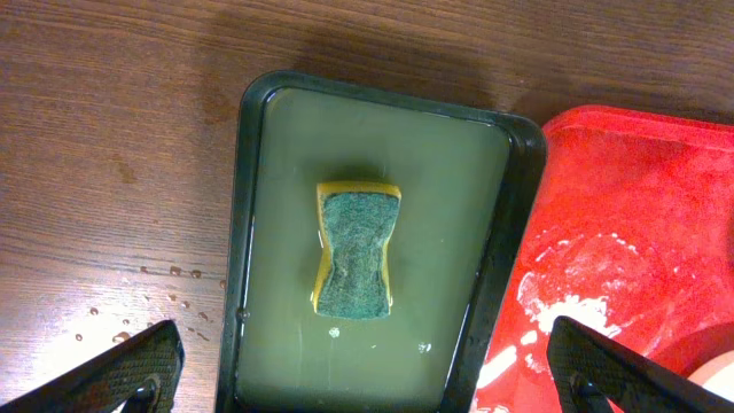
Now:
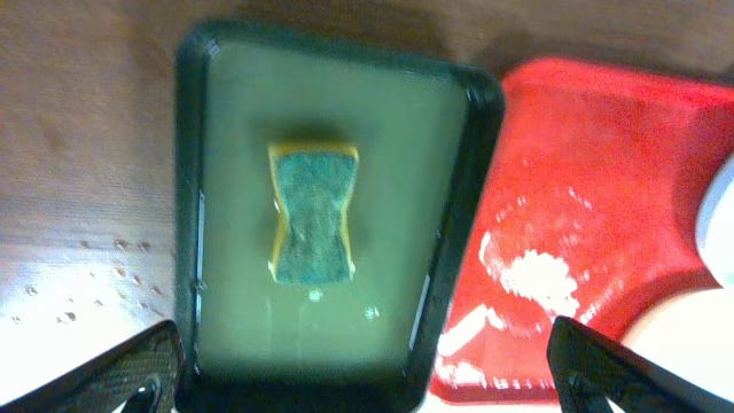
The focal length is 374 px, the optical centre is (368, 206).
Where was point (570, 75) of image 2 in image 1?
[613, 120]
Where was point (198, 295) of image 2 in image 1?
[243, 323]
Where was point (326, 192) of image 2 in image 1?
[369, 230]
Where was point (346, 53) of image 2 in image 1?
[394, 100]
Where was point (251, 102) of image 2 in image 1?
[303, 144]
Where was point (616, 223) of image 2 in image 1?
[663, 268]
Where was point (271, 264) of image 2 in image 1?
[313, 296]
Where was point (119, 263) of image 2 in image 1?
[172, 288]
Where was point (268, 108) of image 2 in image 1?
[318, 149]
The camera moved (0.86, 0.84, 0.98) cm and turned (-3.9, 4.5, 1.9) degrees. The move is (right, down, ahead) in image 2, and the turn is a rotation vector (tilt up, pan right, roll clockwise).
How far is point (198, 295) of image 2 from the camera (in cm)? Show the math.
In image 1: (243, 323)
Lens distortion: small
With the camera's turn undone = (243, 323) rotated by (3.9, -4.5, -1.9) degrees = (216, 303)
Shift in x = 216 - 198 = 18 px
Pixels from centre = 216 - 368 = -152 px
Depth = (focal length × move right - pixels from centre × move ahead) / shift = (374 × 0.86 - (-152) × 0.98) / 18 = (321.64 - (-148.96)) / 18 = 470.6 / 18 = 26.1 cm
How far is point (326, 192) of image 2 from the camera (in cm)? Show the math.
In image 1: (369, 230)
Lens distortion: small
With the camera's turn undone = (369, 230) rotated by (3.9, -4.5, -1.9) degrees = (340, 205)
Shift in x = 340 - 326 = 14 px
Pixels from centre = 340 - 368 = -28 px
Depth = (focal length × move right - pixels from centre × move ahead) / shift = (374 × 0.86 - (-28) × 0.98) / 14 = (321.64 - (-27.44)) / 14 = 349.08 / 14 = 24.9 cm
